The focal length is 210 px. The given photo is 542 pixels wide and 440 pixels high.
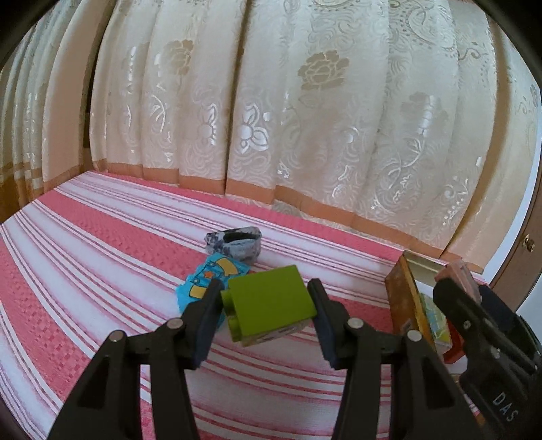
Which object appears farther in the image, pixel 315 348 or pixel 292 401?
pixel 315 348

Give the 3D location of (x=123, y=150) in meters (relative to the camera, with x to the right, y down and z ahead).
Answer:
(-0.309, -0.177, 0.348)

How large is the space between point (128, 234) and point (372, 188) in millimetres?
397

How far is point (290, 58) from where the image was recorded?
262mm

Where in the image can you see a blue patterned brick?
[206, 281]

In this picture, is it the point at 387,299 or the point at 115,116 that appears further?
the point at 115,116

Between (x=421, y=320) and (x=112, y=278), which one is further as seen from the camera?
(x=112, y=278)

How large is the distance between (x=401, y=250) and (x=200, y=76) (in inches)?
19.53

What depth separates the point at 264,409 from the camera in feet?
0.355

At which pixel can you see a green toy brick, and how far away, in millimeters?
(271, 305), 94 millimeters

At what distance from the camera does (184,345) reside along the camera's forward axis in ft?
0.218

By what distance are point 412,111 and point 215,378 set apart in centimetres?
43.8

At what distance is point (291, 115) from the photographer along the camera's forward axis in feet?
1.036

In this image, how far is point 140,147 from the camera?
346mm

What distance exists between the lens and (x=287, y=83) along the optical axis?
28.9cm

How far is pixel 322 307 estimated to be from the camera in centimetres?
8.8

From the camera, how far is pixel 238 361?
0.458 feet

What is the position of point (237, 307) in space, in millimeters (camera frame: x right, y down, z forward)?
(-13, 36, 92)

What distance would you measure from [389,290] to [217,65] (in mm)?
418
